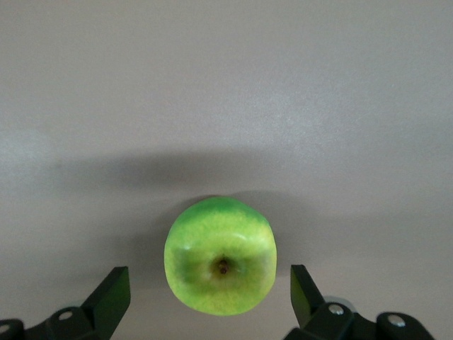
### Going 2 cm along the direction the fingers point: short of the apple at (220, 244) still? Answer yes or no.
no

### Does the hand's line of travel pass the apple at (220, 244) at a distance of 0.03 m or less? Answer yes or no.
yes

